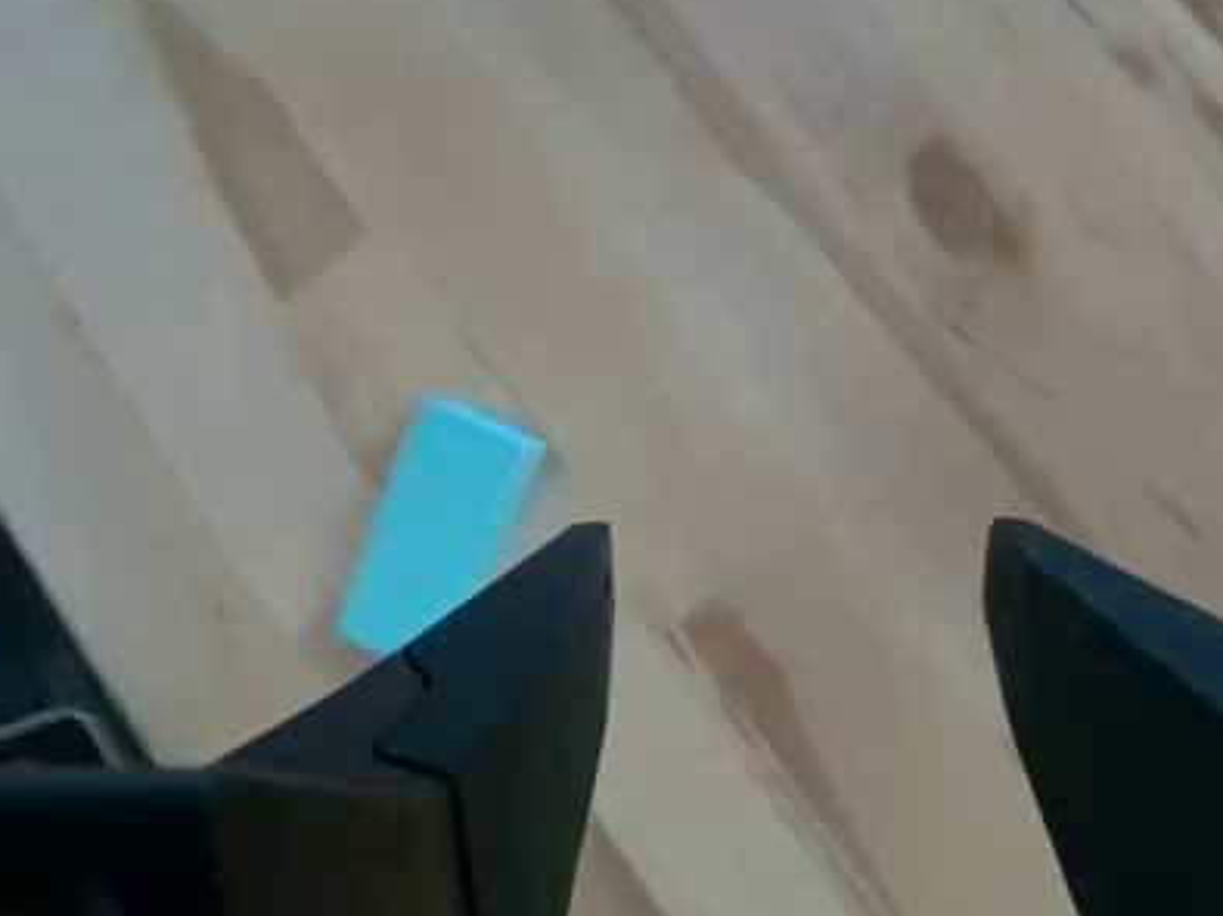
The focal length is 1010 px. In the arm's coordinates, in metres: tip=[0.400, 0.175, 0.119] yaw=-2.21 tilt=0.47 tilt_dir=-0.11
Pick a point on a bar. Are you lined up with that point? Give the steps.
Bar: pixel (439, 520)
Where the gripper would land: (900, 494)
Error right in the picture ≈ -0.105 m
Error up in the picture ≈ -0.007 m
Picture right, in the arm's axes = (cos(yaw), sin(yaw)) = (cos(-2.21), sin(-2.21)) = (-0.597, -0.803)
Picture up, in the arm's axes = (-sin(yaw), cos(yaw)) = (0.803, -0.597)
Move = error right × picture right + error up × picture up = -0.105 × (-0.597, -0.803) + (-0.007) × (0.803, -0.597) = (0.057, 0.088) m
Target = tip + move = (0.400, 0.175) + (0.057, 0.088) = (0.457, 0.263) m
Distance to move = √(0.057² + 0.088²) = 0.105 m
Lined up (within 0.02 m)? 0.105 ≥ 0.02, so no
